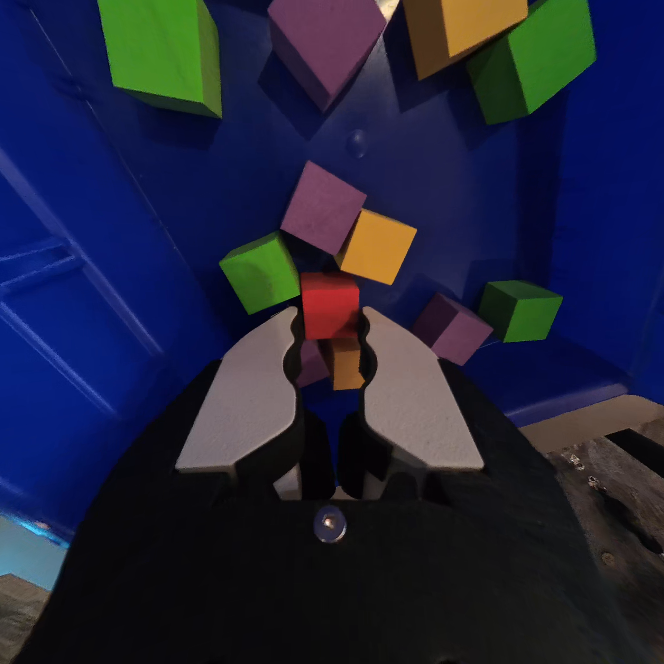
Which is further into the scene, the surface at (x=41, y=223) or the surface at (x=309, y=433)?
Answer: surface at (x=309, y=433)
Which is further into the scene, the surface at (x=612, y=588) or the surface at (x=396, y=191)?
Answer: surface at (x=612, y=588)
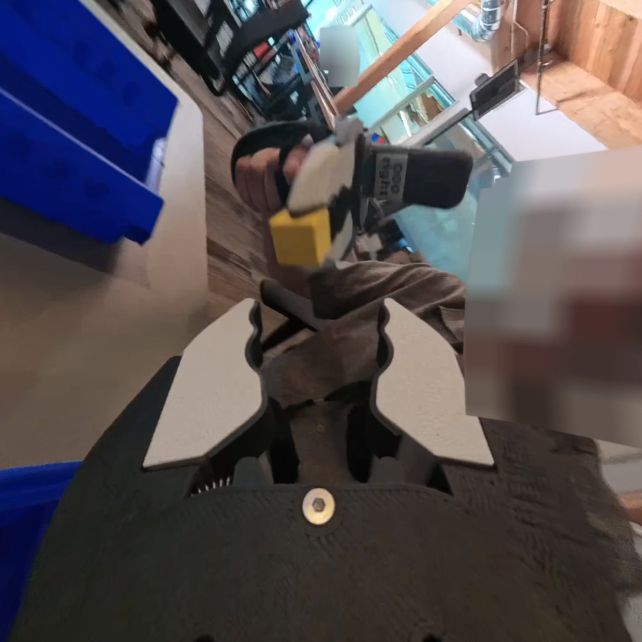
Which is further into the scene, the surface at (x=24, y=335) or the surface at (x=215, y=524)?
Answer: surface at (x=24, y=335)
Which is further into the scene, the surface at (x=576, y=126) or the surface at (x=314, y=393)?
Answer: surface at (x=576, y=126)
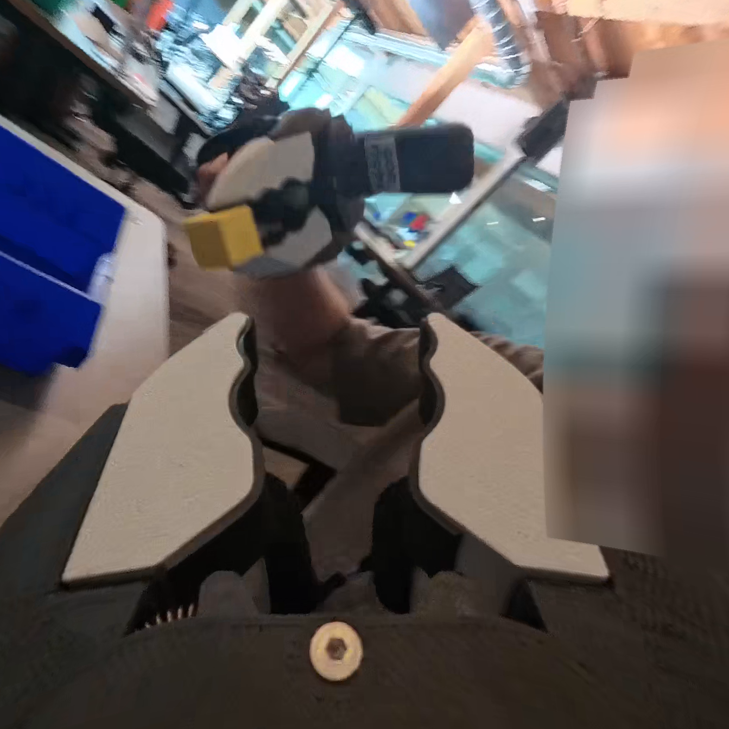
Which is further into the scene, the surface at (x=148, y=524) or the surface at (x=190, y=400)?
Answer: surface at (x=190, y=400)
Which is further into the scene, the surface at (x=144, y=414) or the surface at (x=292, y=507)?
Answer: surface at (x=292, y=507)
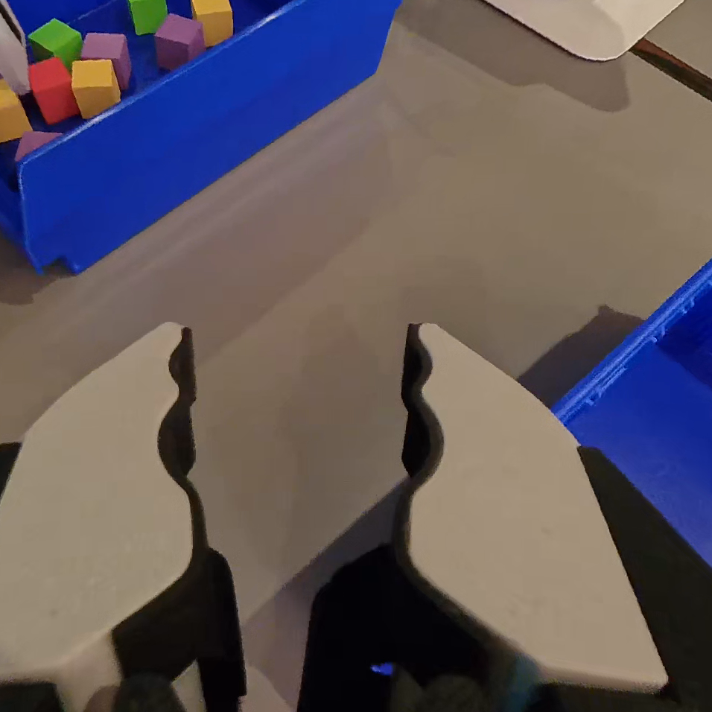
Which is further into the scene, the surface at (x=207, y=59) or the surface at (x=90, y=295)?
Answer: surface at (x=90, y=295)
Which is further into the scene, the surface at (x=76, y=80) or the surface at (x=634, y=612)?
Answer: surface at (x=76, y=80)
